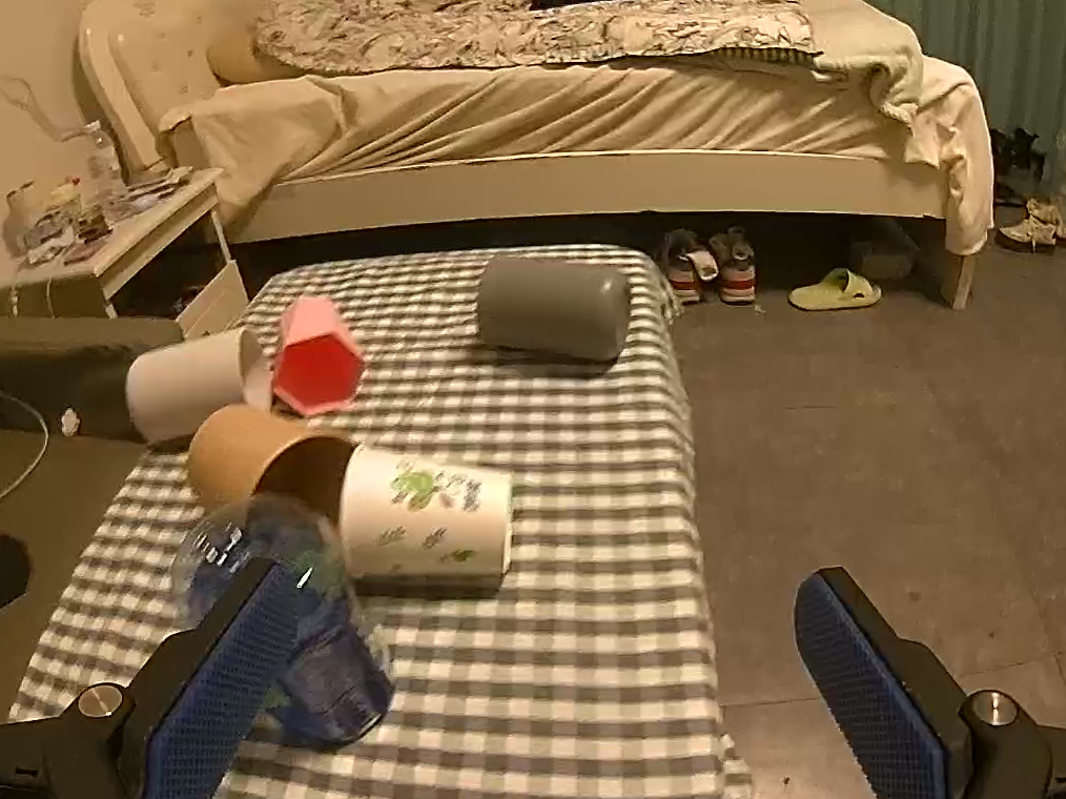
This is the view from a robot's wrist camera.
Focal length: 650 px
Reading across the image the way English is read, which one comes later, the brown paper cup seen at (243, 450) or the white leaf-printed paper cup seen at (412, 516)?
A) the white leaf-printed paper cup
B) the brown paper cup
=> A) the white leaf-printed paper cup
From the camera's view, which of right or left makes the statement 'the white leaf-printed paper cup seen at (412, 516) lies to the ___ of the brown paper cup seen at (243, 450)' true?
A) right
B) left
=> A) right
